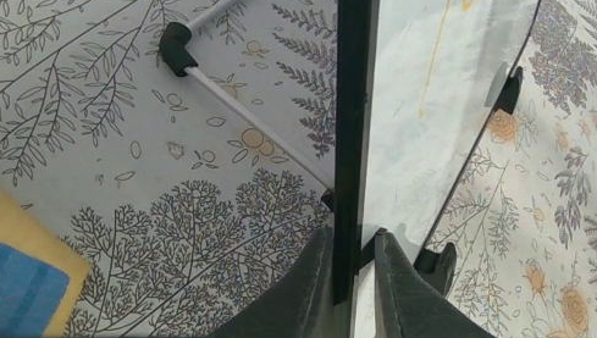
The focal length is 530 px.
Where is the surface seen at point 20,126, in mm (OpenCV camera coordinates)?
(-97, -15, 197)

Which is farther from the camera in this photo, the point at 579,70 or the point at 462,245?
the point at 579,70

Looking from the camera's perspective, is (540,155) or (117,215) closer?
(117,215)

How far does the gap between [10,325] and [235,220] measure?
0.09 metres

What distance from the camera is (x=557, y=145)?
381 mm

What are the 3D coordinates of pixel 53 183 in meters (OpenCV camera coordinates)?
(-0.085, 0.005, 0.194)

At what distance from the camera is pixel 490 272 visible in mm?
287

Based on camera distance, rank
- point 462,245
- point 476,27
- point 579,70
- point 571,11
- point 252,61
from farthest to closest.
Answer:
1. point 571,11
2. point 579,70
3. point 462,245
4. point 252,61
5. point 476,27

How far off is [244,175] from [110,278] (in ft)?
0.23

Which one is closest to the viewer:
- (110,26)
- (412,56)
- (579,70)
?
(412,56)

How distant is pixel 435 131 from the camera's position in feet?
0.54

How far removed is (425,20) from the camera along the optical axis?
0.370ft

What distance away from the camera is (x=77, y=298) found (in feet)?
0.57

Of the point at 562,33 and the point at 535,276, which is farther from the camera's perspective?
the point at 562,33

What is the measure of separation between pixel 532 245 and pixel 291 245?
0.573 feet

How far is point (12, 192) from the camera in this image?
187 mm

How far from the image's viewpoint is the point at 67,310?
0.17 m

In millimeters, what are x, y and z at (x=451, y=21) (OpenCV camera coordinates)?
(39, -38, 132)

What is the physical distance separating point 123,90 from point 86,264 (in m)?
0.07

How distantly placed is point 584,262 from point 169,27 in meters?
0.30

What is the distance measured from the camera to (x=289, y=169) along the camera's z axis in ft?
0.81

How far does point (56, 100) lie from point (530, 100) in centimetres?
32.5

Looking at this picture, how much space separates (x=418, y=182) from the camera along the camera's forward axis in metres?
0.17
